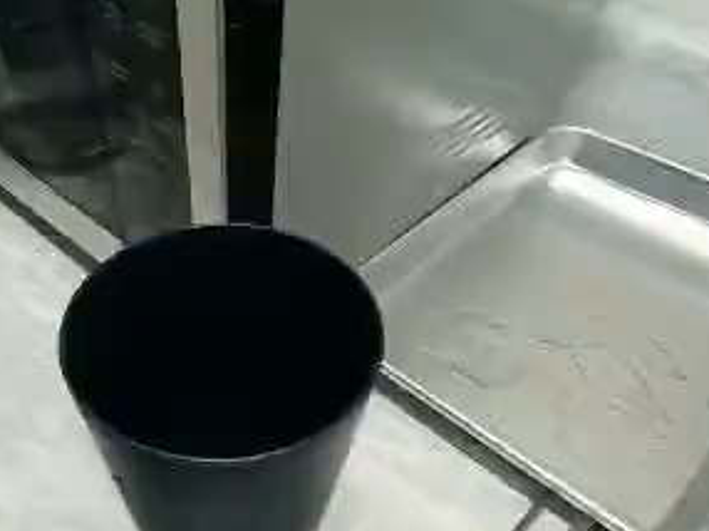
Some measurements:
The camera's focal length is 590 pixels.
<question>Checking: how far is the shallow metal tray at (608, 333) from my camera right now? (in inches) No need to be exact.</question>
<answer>17</answer>
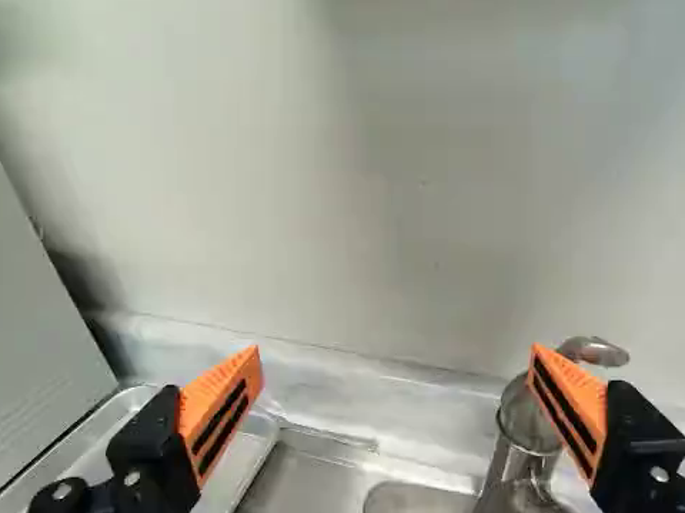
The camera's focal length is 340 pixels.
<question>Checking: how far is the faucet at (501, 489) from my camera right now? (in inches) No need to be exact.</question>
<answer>9</answer>
